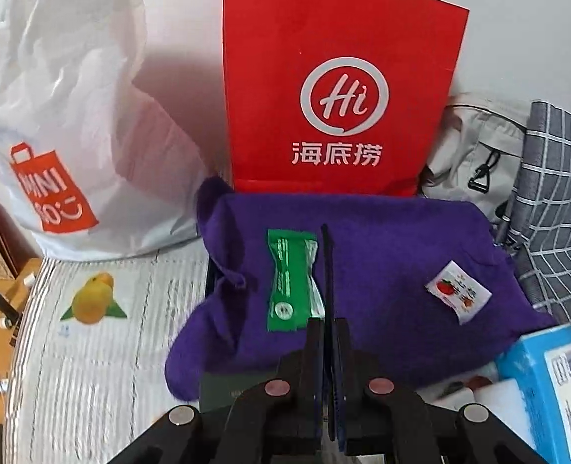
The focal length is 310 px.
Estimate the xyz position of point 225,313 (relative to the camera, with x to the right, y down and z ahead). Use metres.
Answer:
(-0.052, 0.068, 0.248)

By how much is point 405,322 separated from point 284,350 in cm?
12.3

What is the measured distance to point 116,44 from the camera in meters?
0.16

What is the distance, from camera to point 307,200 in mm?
347

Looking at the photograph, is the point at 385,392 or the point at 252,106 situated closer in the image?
the point at 385,392

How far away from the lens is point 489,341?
0.815 feet

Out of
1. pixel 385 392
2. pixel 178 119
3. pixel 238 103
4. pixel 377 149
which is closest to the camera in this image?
pixel 385 392

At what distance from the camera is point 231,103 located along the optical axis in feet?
0.89

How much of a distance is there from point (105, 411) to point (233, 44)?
34.3 cm

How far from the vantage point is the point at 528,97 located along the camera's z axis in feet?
1.21

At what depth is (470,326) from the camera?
26.4 cm

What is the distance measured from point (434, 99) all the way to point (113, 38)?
29.6 centimetres

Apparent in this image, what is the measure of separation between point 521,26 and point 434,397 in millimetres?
526

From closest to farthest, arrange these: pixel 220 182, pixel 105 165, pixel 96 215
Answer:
pixel 105 165
pixel 96 215
pixel 220 182

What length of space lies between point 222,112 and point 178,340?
0.962ft

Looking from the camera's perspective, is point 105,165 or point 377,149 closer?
point 105,165

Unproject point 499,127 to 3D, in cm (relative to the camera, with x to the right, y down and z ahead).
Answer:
(26.1, -13.7, 29.7)

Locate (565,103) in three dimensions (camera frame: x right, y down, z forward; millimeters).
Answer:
(527, -267, 362)

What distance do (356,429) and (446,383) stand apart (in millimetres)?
239

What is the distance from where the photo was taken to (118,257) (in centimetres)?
31.1

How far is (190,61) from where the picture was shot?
0.33m

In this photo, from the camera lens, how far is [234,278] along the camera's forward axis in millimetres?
275
